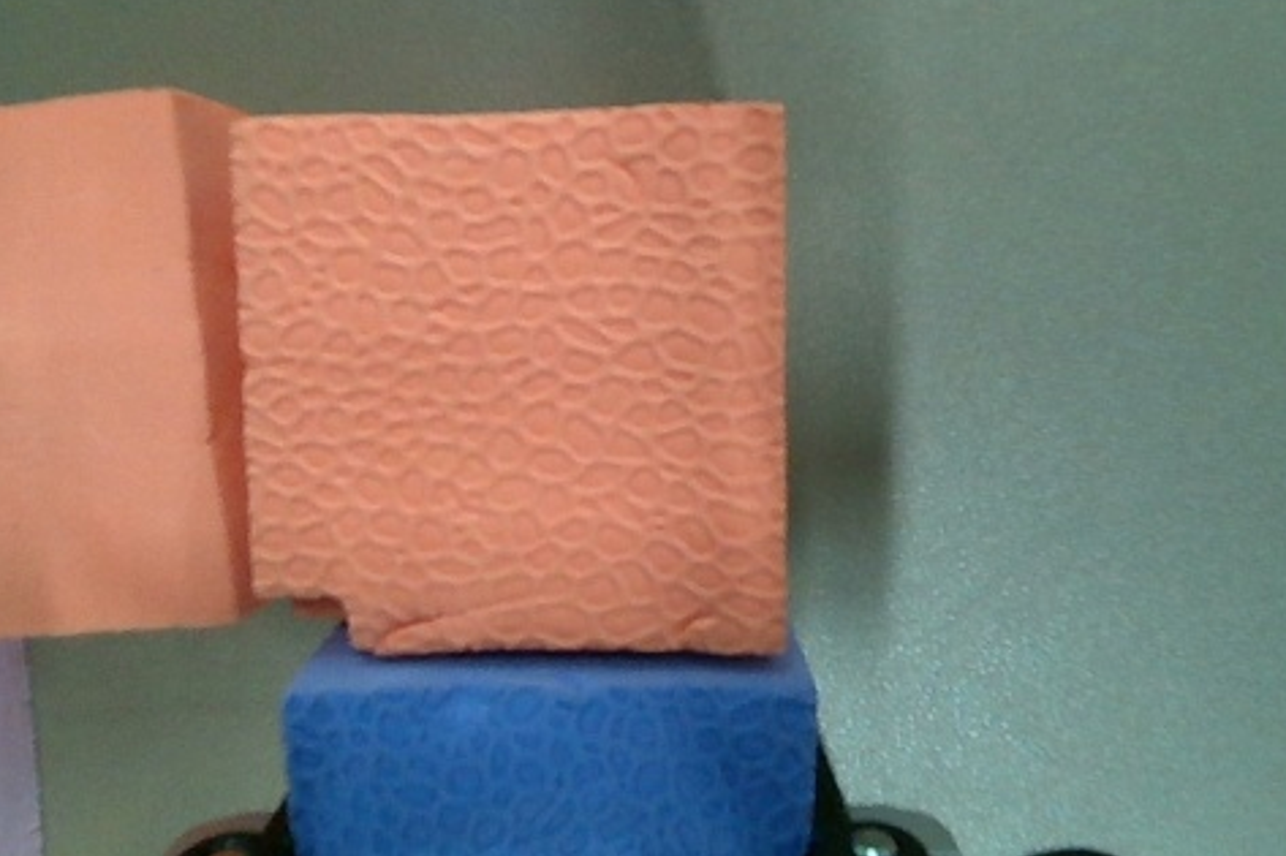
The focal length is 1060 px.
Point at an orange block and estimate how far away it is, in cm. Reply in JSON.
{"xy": [517, 316], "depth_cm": 11.2}
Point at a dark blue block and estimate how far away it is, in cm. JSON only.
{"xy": [528, 830], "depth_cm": 11.0}
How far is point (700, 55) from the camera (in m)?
0.170
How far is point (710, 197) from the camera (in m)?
0.110
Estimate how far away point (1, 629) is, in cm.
12.0
